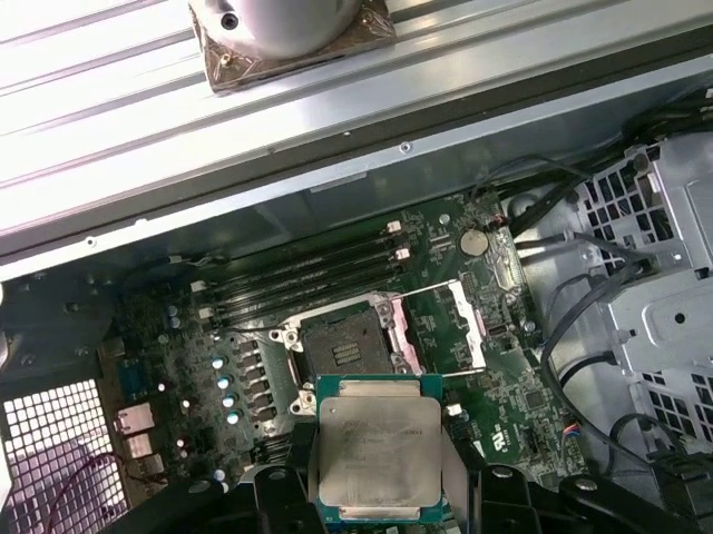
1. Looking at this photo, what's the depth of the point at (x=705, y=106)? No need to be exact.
245 mm.
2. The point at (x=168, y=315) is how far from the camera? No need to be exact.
324 mm.
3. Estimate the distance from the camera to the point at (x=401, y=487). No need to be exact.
153 mm.
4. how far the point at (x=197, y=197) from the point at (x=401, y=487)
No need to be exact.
138 mm.
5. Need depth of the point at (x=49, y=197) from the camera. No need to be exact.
356 mm.
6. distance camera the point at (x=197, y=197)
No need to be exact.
185 mm.
